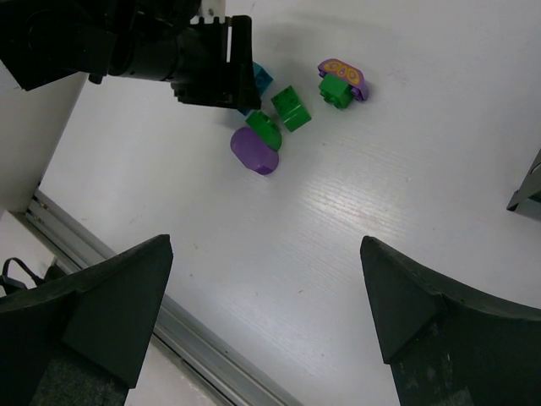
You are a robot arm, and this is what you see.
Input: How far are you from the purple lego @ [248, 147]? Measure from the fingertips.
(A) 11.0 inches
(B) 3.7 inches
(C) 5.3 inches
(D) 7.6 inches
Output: (A) 11.0 inches
